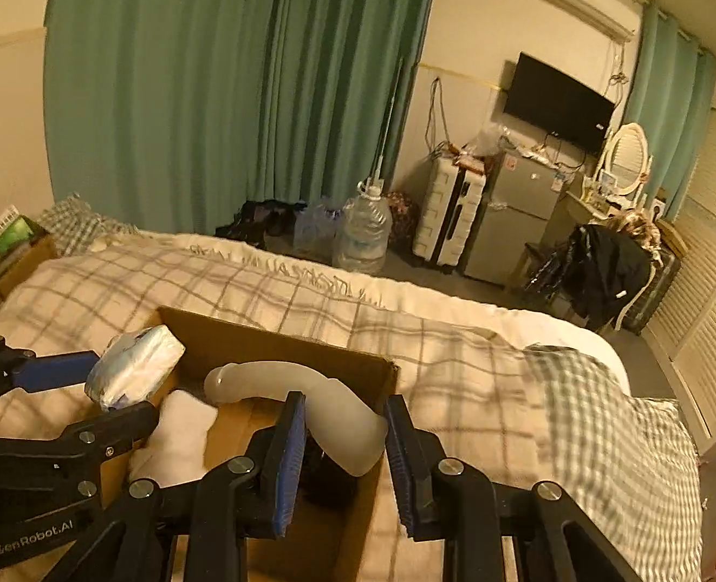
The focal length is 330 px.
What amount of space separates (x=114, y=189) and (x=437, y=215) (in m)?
1.54

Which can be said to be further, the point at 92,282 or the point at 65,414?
the point at 92,282

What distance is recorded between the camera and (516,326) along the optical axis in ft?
2.03

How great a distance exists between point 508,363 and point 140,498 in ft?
1.31

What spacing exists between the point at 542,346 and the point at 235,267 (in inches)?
18.04

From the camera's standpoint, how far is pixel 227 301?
407 mm

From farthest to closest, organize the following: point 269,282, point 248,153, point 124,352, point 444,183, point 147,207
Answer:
point 248,153 → point 444,183 → point 147,207 → point 269,282 → point 124,352

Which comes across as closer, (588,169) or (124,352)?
(124,352)

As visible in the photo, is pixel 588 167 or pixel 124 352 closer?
pixel 124 352

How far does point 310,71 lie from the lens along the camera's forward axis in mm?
1795

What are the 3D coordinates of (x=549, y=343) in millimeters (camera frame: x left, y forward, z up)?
(-392, 594, -100)

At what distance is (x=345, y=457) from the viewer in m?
0.12

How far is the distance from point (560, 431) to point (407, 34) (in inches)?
86.43

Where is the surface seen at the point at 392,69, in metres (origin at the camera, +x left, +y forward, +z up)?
(-0.231, 1.768, 1.405)

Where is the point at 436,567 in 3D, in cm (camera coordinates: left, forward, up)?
(-6.8, 19.9, -22.4)

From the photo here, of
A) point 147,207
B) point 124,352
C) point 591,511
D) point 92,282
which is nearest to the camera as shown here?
point 124,352

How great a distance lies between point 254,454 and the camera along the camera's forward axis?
8.2 centimetres

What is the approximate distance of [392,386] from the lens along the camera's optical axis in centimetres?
24.1

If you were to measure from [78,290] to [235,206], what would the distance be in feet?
6.01

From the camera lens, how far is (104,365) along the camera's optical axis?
0.13 meters

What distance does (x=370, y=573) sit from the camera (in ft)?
0.67

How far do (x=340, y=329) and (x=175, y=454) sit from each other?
26.0 centimetres

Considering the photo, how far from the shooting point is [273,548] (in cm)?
21.1
